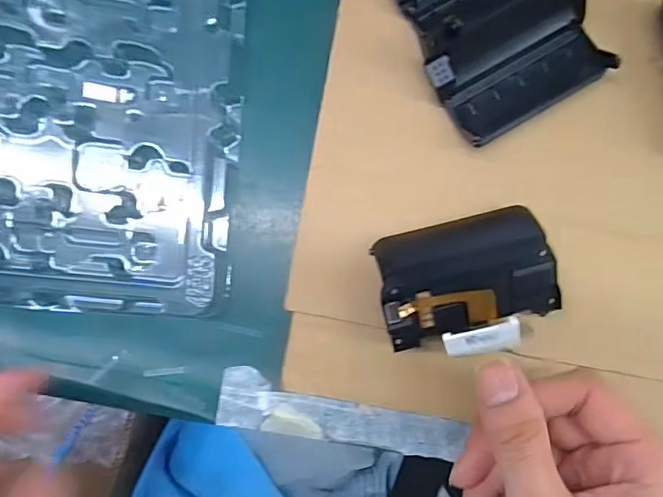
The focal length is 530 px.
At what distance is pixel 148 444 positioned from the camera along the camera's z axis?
1.384ft

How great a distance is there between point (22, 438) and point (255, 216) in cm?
56.2

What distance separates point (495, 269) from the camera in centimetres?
20.0

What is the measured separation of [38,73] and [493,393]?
218 mm

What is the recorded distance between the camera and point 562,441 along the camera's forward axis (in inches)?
7.74

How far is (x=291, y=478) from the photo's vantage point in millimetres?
339

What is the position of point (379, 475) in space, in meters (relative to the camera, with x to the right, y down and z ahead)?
(0.035, 0.161, 0.358)

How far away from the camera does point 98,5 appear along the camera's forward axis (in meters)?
0.25

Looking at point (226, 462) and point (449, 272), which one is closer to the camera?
point (449, 272)

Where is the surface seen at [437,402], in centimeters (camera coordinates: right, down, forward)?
(4.8, 6.9, 22.5)

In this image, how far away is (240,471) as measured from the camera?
1.144 feet

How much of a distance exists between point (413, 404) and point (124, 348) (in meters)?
0.12

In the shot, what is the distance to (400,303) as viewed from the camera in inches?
8.06

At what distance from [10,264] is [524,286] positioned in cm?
20.6

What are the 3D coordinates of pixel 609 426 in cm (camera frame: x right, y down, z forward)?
(10.3, 6.5, 17.6)

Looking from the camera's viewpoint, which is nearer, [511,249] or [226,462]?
[511,249]

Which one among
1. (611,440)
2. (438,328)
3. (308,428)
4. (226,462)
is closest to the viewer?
(611,440)

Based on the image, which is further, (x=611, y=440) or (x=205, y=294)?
(x=205, y=294)

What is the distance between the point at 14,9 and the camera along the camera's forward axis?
24.7cm

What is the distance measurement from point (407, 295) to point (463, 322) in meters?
0.03

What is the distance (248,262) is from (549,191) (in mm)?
139

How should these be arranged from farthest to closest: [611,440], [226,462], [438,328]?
[226,462], [438,328], [611,440]

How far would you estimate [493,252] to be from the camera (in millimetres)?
200
